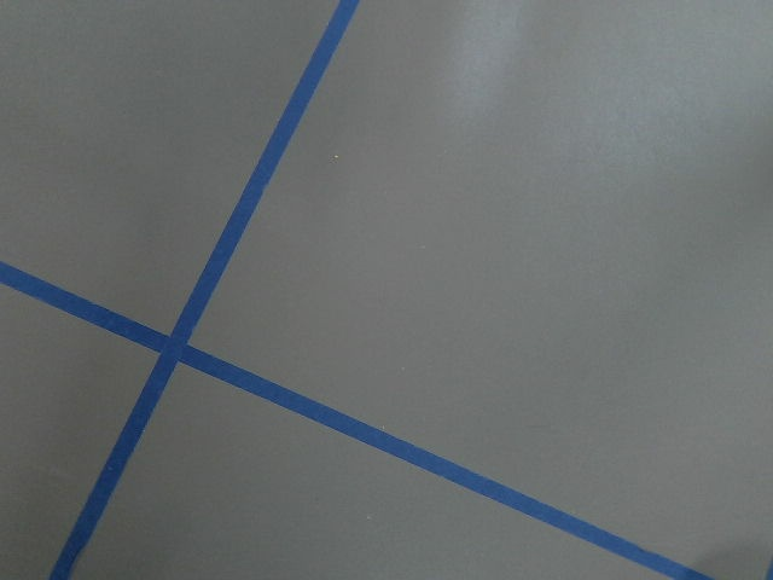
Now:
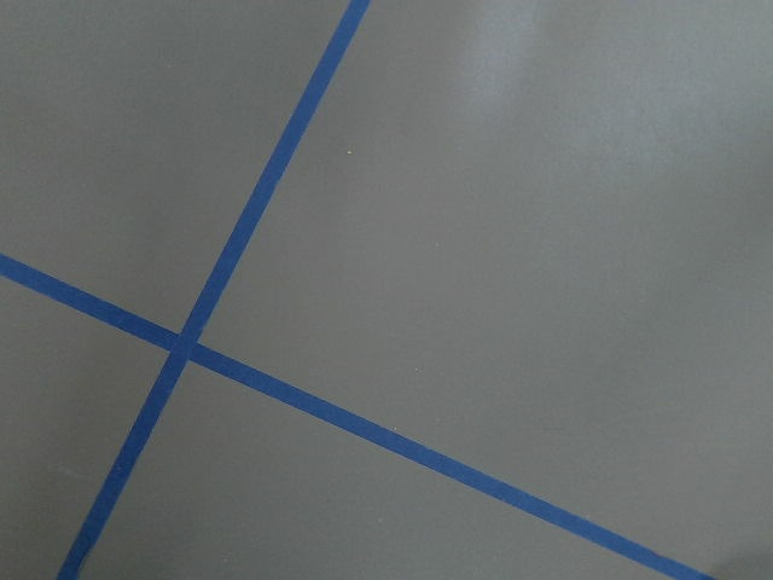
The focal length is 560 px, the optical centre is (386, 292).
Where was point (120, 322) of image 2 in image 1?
[110, 324]
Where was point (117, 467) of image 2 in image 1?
[109, 467]
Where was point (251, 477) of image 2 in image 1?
[242, 477]
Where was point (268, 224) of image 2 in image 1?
[257, 227]
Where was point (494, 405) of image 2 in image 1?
[481, 403]
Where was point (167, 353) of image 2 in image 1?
[157, 355]
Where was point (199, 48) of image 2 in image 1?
[188, 55]
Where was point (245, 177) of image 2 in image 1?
[234, 180]
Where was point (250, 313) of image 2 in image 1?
[240, 315]
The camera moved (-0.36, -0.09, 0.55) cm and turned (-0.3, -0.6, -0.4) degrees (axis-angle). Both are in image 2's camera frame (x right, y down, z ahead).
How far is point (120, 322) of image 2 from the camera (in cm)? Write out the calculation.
In image 1: (110, 324)
Lens distortion: small
With the camera's turn undone = (110, 324) rotated by (0.3, 0.6, 0.4) degrees = (117, 319)
Disparity in x = 117 - 120 = -3 px, too small to triangulate
Estimated depth ≈ 29.7 cm
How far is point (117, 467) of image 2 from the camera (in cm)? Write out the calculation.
In image 1: (109, 467)
Lens distortion: small
With the camera's turn undone = (109, 467) rotated by (0.3, 0.6, 0.4) degrees = (116, 461)
Disparity in y = 461 - 467 = -6 px, too small to triangulate
Estimated depth ≈ 29.5 cm
